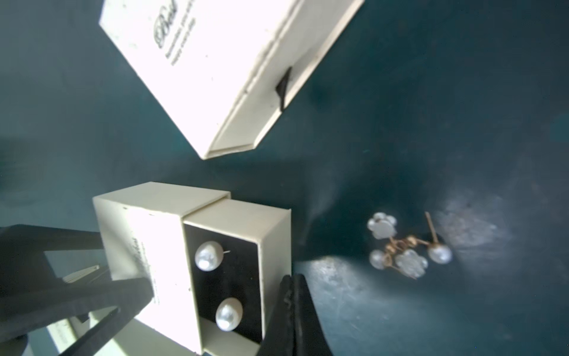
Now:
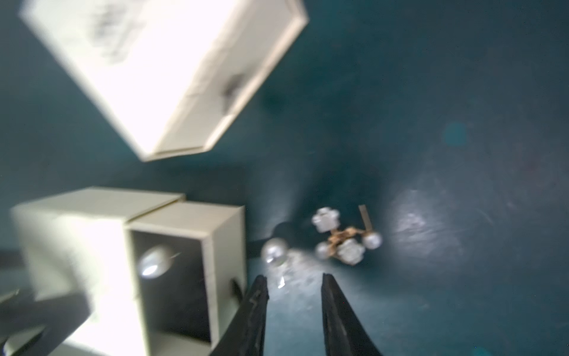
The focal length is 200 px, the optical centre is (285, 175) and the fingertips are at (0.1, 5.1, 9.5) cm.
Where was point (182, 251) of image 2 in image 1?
[232, 249]
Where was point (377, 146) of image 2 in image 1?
[450, 143]
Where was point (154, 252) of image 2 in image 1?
[207, 247]
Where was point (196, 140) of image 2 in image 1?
[246, 137]
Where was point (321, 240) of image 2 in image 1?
[377, 248]
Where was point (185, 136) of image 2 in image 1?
[236, 134]
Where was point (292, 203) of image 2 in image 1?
[344, 205]
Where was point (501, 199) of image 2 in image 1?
out of view
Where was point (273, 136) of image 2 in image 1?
[324, 132]
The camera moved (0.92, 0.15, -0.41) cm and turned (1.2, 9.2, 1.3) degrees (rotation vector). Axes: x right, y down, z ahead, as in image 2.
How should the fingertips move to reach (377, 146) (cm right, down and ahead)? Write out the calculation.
In image 1: (450, 143)
Lens distortion: small
With the camera's turn undone = (450, 143) rotated by (-1.2, -9.2, -1.3) degrees = (401, 147)
Parallax in x = 401 - 377 = 24 px
Pixels from centre = 401 - 285 = 116 px
Depth = (focal length * move right - pixels from centre * move ahead) / parallax = (200 * 0.92 - 116 * (-0.41)) / 24 = (184 - (-47.56)) / 24 = 231.56 / 24 = 9.6 cm
Right of the camera = (x - centre x) * depth / focal length = (377 - 285) * 9.6 / 200 = 4.4 cm
Down from the camera = (y - centre y) * depth / focal length = (146 - 175) * 9.6 / 200 = -1.4 cm
Offset = (right, down, depth) - fingertips = (4.4, -1.4, 9.6) - (0.1, 5.1, 9.5) = (4.3, -6.5, 0.1) cm
Between the fingers? no
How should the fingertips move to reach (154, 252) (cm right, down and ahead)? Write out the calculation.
In image 1: (207, 247)
Lens distortion: small
With the camera's turn undone = (207, 247) rotated by (-1.2, -9.2, -1.3) degrees = (168, 260)
Parallax in x = 168 - 154 = 14 px
Pixels from centre = 168 - 285 = -117 px
Depth = (focal length * move right - pixels from centre * move ahead) / parallax = (200 * 0.92 - (-117) * (-0.41)) / 14 = (184 - 47.97) / 14 = 136.03 / 14 = 9.7 cm
Right of the camera ~ -6.4 cm
Down from the camera ~ 3.5 cm
Offset = (right, down, depth) - fingertips = (-6.4, 3.5, 9.7) - (0.1, 5.1, 9.5) = (-6.5, -1.6, 0.2) cm
Between the fingers? no
